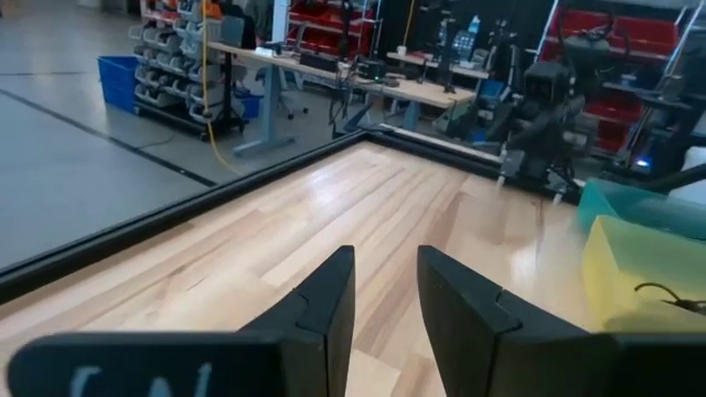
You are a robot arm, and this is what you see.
The distance between the lens and the spot at pixel [46, 127] is two hundred eighty-five centimetres.
Looking through the camera, the spot at pixel [55, 33] is about five hundred twenty-five centimetres away.
The spot at pixel [506, 205] appears at a camera distance of sixty-two centimetres.
From the spot at pixel [194, 64] to the spot at pixel [506, 205] it is three hundred two centimetres.
